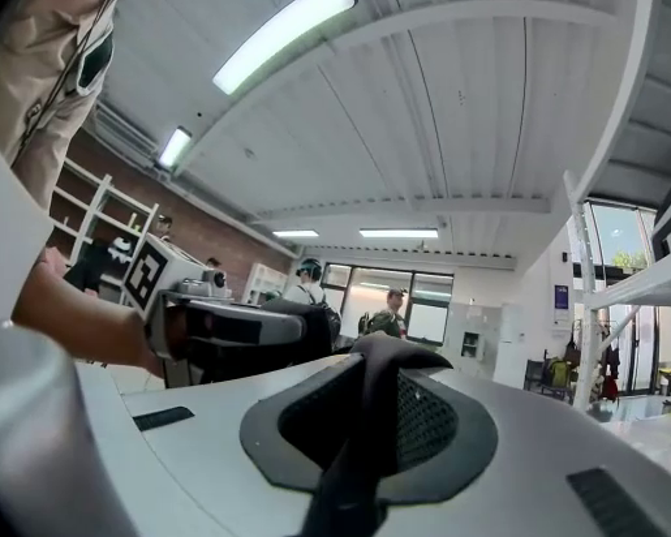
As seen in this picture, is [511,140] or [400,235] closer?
[511,140]

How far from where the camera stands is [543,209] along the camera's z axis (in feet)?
4.54

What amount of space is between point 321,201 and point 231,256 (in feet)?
9.63

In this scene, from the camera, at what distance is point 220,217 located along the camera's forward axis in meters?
4.42

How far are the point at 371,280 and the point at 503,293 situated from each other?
300.7 cm

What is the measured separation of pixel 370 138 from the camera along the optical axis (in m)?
1.75

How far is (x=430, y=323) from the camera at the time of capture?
3851mm

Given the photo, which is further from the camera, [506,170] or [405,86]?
[506,170]

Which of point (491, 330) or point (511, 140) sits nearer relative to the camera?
point (511, 140)

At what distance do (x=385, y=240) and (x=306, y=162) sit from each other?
94.68 inches

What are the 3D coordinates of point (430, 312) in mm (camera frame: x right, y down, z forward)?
(2048, 983, 3926)

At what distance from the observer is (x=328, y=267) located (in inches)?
218.85

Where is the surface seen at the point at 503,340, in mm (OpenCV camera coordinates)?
(2681, 1245, 2405)

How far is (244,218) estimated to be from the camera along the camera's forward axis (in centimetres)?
465.4

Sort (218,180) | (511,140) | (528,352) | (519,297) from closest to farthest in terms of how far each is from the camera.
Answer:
(511,140) < (528,352) < (519,297) < (218,180)

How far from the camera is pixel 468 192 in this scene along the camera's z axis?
193.0 cm

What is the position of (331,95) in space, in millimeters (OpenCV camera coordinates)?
(-100, -1500, 1397)

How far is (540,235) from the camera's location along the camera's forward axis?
186.4cm

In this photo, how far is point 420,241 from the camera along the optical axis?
366.6 centimetres

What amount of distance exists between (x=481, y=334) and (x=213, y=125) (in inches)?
187.84

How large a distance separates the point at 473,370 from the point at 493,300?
4.628 feet

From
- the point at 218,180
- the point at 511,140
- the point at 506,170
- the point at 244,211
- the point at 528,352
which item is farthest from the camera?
the point at 244,211

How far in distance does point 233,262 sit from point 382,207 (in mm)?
3992
